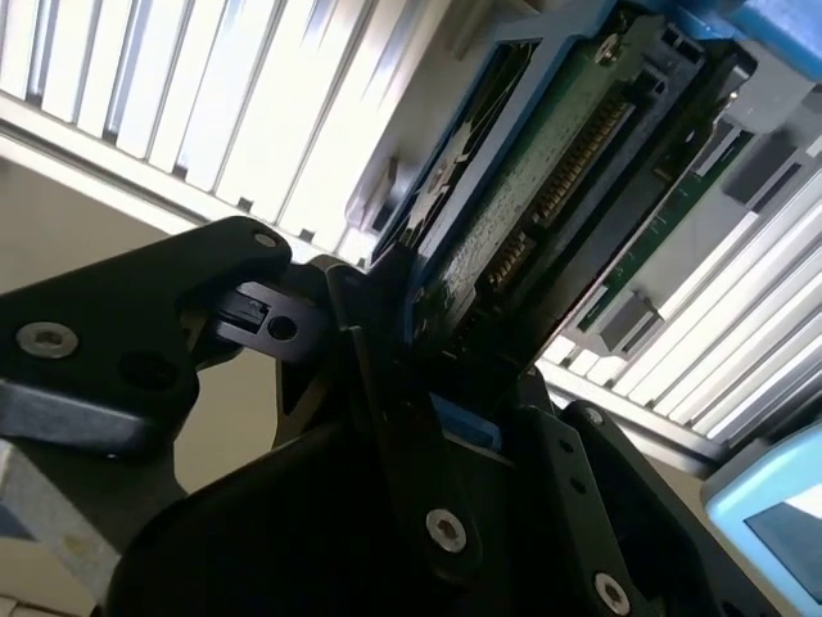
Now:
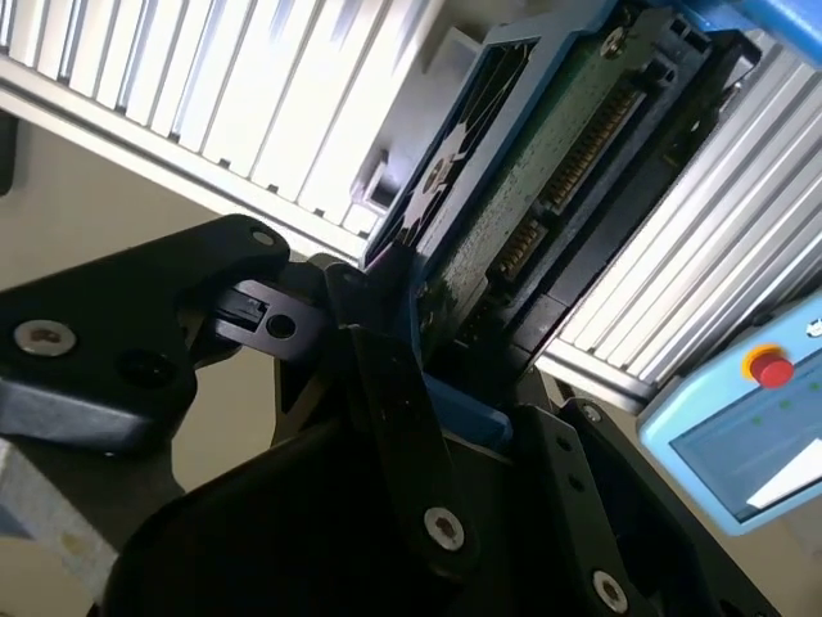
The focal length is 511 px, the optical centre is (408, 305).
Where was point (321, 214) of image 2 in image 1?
[310, 237]
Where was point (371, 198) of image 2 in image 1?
[374, 222]
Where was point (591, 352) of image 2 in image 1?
[649, 407]
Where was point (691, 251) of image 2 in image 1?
[793, 290]
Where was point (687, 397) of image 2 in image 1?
[771, 474]
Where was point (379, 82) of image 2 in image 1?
[384, 66]
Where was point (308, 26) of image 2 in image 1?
out of view
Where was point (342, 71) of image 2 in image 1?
[333, 50]
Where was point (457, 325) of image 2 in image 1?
moved
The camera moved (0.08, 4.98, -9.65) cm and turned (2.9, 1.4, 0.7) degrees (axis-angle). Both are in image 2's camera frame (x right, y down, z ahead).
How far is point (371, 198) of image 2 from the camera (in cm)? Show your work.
Match in image 1: (374, 222)
Lens distortion: small
With the camera's turn undone = (374, 222) rotated by (-2.9, -1.4, -0.7) degrees = (361, 249)
Parallax in y = 249 - 198 = 51 px
Pixels from centre = 249 - 305 = -56 px
Depth = (focal length × move down - pixels from centre × move ahead) / parallax = (511 × 4.98 - (-56) × (-9.65)) / 51 = (2544.78 - 540.4) / 51 = 2004.38 / 51 = 39.3 cm
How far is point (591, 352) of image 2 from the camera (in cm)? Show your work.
Match in image 1: (649, 407)
Lens distortion: small
With the camera's turn undone = (649, 407) rotated by (-2.9, -1.4, -0.7) degrees = (638, 430)
Parallax in y = 430 - 352 = 78 px
Pixels from centre = 430 - 305 = 125 px
Depth = (focal length × move down - pixels from centre × move ahead) / parallax = (511 × 4.98 - 125 × (-9.65)) / 78 = (2544.78 - (-1206.25)) / 78 = 3751.03 / 78 = 48.1 cm
